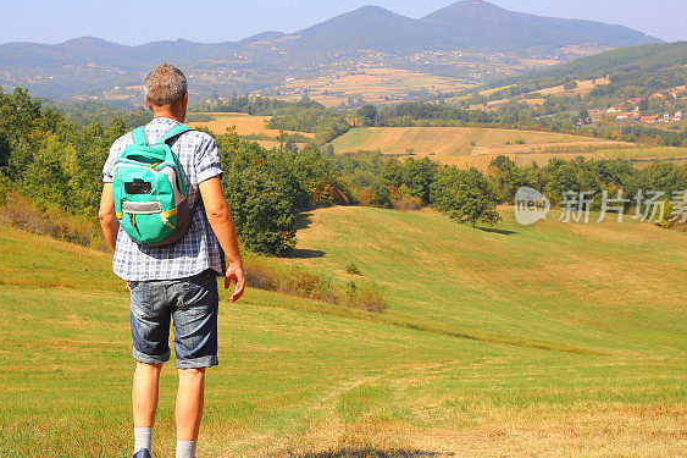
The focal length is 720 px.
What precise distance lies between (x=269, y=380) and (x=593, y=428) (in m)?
9.14

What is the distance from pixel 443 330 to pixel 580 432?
119 ft

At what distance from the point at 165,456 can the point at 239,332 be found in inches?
905

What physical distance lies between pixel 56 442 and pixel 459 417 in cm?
555

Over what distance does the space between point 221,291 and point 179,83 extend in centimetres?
3806

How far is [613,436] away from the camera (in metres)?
8.29

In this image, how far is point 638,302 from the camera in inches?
2922

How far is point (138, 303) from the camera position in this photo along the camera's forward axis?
5.49m

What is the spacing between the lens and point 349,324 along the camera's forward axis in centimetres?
3724

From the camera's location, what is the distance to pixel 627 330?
62.9 meters

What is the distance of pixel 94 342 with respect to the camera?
938 inches

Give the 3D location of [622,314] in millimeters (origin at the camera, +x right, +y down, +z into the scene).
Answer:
(25909, 7916, 69566)

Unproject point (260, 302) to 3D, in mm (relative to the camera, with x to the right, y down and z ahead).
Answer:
(-4647, 4084, 40340)

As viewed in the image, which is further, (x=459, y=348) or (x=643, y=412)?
(x=459, y=348)

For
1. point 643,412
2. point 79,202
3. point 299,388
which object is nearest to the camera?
point 643,412

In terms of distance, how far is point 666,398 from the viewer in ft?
39.2

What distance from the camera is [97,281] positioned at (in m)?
38.3

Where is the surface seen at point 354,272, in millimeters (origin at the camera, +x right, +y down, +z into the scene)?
(1096, 4585, 76170)

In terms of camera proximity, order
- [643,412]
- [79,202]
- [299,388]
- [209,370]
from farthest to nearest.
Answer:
[79,202]
[209,370]
[299,388]
[643,412]

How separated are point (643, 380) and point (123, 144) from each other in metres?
12.9

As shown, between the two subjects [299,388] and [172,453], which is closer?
[172,453]

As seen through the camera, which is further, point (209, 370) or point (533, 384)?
point (209, 370)

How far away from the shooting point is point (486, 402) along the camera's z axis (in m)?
11.9
